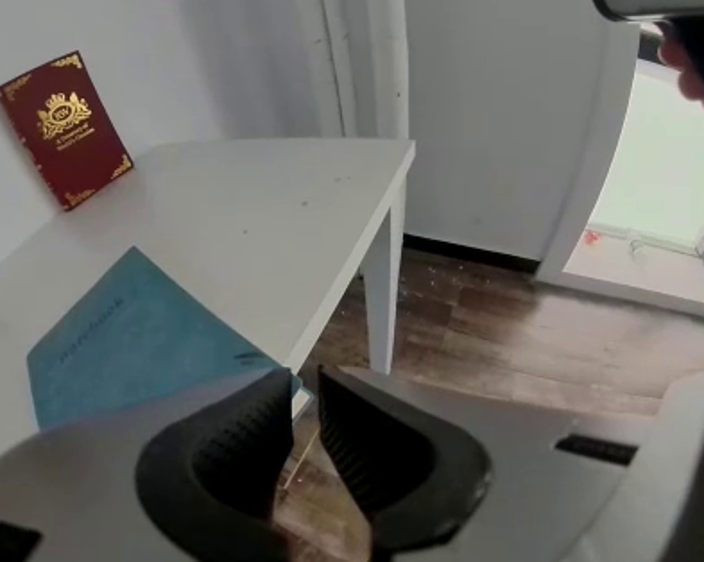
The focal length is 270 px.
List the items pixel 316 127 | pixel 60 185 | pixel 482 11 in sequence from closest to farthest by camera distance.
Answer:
pixel 60 185
pixel 482 11
pixel 316 127

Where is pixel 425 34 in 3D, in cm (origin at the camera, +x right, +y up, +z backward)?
(22.6, 62.4, -53.5)

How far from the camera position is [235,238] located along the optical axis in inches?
9.11

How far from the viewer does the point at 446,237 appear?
1.028 metres

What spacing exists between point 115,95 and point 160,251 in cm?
48.4

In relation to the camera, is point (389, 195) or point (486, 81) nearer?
point (389, 195)

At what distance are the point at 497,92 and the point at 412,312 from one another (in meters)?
0.727

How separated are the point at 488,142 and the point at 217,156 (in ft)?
2.439

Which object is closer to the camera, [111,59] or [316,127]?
[111,59]

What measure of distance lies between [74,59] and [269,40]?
65.8 centimetres

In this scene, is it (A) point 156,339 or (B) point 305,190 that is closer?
(A) point 156,339

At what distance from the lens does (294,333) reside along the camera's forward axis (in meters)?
0.168

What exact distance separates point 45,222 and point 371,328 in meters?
0.741

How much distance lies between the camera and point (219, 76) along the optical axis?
1.866 feet

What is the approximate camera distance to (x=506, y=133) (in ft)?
2.210

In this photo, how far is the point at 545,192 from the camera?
2.493 ft

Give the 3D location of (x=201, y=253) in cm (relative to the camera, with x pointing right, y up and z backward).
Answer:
(-13.7, 2.2, -22.4)

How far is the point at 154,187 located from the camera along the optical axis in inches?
13.27

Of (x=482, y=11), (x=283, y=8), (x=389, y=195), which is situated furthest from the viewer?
(x=283, y=8)

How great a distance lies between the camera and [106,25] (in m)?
0.255

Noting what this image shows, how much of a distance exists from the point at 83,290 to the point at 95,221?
17.5 cm

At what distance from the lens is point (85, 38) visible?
0.763ft

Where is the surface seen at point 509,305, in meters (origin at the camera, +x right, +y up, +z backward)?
(0.556, -0.098, -0.939)
